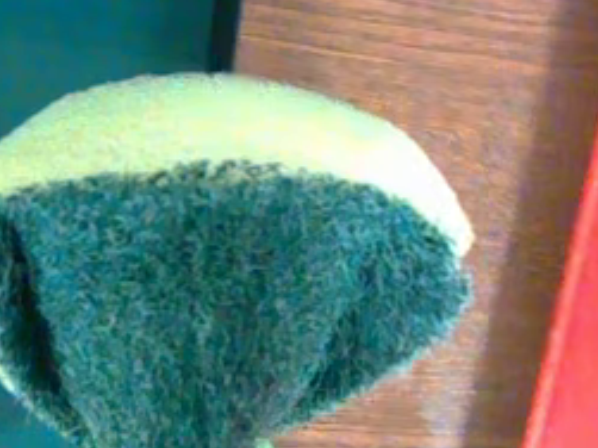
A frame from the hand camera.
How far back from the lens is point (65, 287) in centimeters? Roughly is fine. Roughly 7 centimeters from the viewpoint.
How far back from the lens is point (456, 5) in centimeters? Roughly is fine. Roughly 29 centimeters from the viewpoint.
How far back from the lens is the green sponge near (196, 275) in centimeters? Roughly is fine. Roughly 7 centimeters from the viewpoint.
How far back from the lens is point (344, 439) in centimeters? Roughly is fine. Roughly 29 centimeters from the viewpoint.
